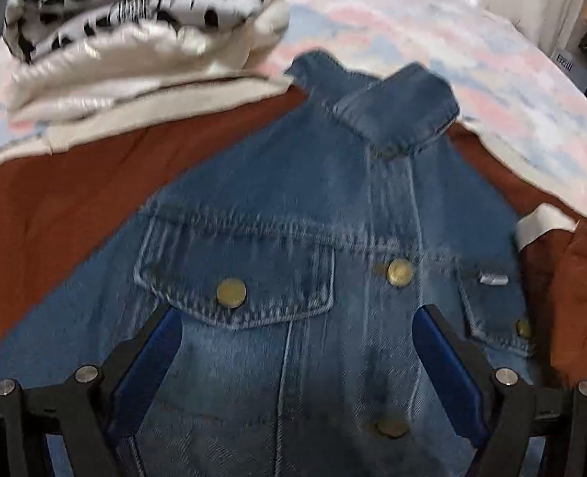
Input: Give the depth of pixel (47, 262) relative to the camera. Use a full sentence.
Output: From where the picture was taken, pixel (47, 262) is about 16.1 cm away.
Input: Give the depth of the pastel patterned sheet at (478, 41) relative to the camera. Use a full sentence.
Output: From where the picture was taken, the pastel patterned sheet at (478, 41) is about 51.4 cm away.
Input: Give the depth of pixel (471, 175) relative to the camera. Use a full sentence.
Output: From where the picture was taken, pixel (471, 175) is about 26.2 cm away.
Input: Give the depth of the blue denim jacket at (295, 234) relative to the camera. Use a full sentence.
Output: From where the picture was taken, the blue denim jacket at (295, 234) is about 20.7 cm away.
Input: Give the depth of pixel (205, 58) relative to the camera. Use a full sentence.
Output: From where the picture was taken, pixel (205, 58) is about 24.9 cm away.
